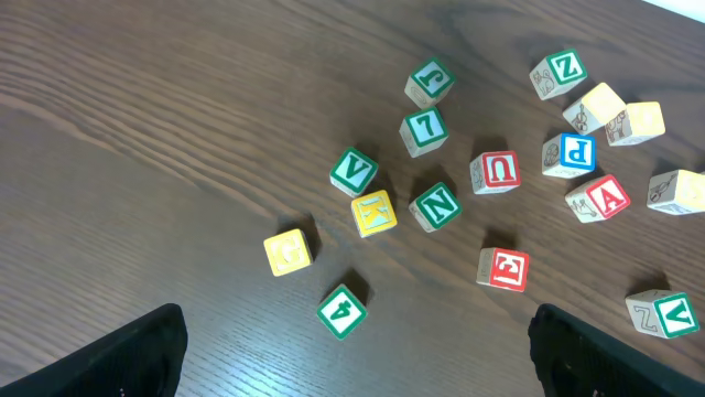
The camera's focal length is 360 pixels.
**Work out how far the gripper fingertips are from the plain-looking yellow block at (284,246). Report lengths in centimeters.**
Approximately 19.4 cm.

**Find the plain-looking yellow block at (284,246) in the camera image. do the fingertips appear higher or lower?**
The fingertips are lower in the camera image.

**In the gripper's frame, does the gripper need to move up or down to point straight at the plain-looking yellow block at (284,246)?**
It's down in the gripper's frame.

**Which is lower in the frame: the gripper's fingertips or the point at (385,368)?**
In the frame, the point at (385,368) appears lower than the gripper's fingertips.

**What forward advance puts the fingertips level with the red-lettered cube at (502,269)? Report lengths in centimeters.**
Roughly 15.9 cm ahead of the tips.

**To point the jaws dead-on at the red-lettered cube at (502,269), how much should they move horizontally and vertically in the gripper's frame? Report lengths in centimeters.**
It's 11.8 cm right and 10.3 cm down.

